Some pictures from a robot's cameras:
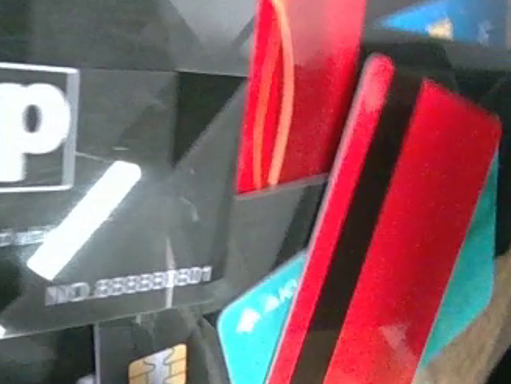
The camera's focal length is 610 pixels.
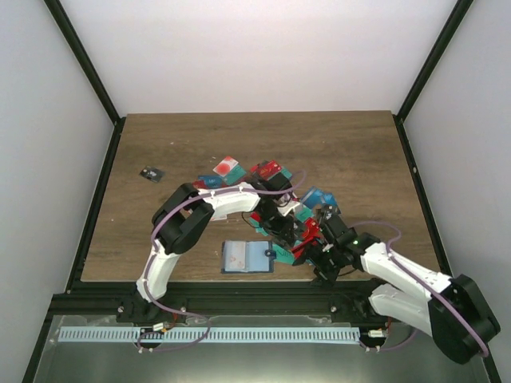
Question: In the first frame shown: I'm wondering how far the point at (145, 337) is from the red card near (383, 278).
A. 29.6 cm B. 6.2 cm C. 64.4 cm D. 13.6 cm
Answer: B

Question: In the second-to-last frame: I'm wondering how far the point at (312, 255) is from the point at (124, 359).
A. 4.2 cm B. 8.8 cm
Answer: A

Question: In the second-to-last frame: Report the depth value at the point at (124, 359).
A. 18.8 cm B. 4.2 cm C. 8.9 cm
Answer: C

